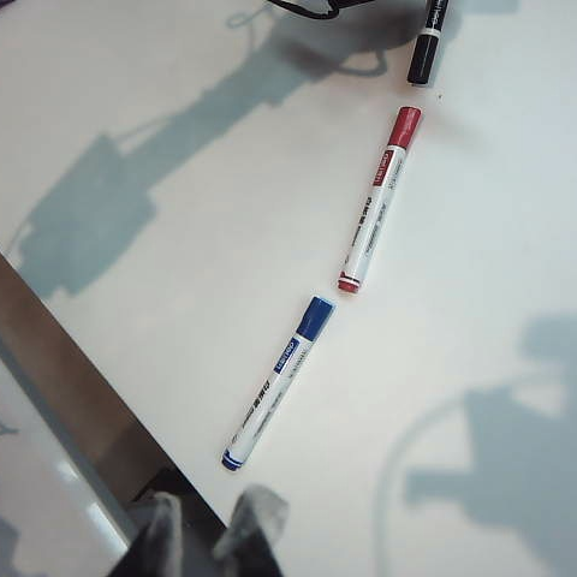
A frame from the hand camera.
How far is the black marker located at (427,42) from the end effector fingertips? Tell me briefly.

About 39.6 centimetres from the black marker located at (427,42).

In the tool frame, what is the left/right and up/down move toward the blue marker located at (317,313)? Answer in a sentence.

In the gripper's own frame, pointing the fingers straight at the blue marker located at (317,313) calls for a shift of 4.7 centimetres right and 14.6 centimetres down.

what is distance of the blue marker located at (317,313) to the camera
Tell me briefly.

40.4 centimetres or so.

